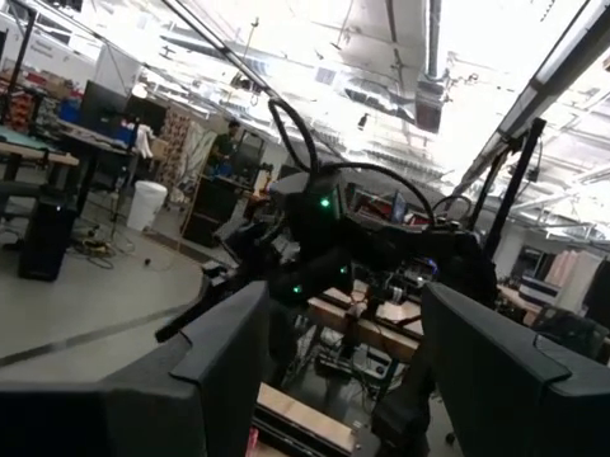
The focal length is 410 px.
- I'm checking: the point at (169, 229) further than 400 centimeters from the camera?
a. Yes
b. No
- a.
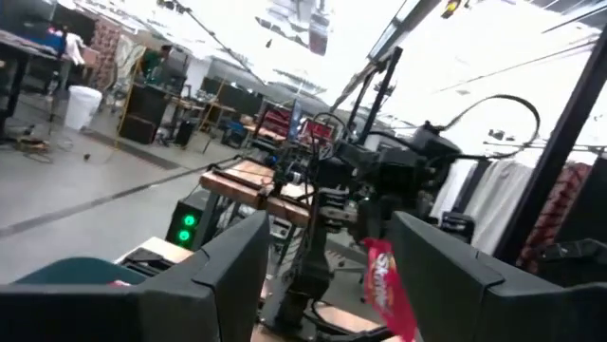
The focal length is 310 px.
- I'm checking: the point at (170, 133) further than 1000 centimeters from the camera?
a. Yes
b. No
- b.
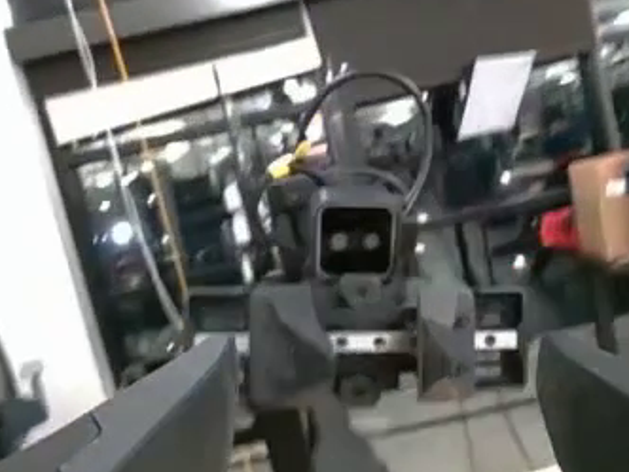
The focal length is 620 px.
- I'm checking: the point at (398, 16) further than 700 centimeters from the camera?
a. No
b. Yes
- a.
